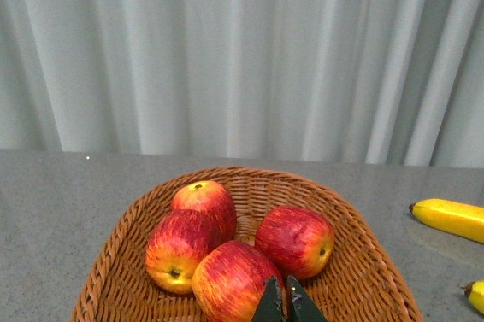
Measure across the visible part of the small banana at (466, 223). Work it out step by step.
True span ~ 4.2 cm
Endpoints: (462, 236), (473, 205)
Span in the image = sqrt((473 - 462)**2 + (236 - 205)**2) = 33 px
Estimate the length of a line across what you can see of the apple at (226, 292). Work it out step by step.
True span ~ 6.4 cm
Endpoints: (207, 318), (259, 251)
Span in the image = sqrt((259 - 207)**2 + (318 - 251)**2) = 85 px
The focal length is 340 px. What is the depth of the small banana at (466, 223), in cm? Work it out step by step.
Depth = focal length * true span / span in the image = 340 * 4.2 / 33 = 43.3 cm
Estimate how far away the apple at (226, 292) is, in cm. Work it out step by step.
Depth = focal length * true span / span in the image = 340 * 6.4 / 85 = 25.6 cm
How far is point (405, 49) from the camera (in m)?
0.535
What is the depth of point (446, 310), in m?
0.326
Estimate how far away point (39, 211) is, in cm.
45.9
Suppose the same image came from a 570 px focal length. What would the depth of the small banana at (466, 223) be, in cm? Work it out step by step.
Depth = focal length * true span / span in the image = 570 * 4.2 / 33 = 72.5 cm
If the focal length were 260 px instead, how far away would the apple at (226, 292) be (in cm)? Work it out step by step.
Depth = focal length * true span / span in the image = 260 * 6.4 / 85 = 19.6 cm
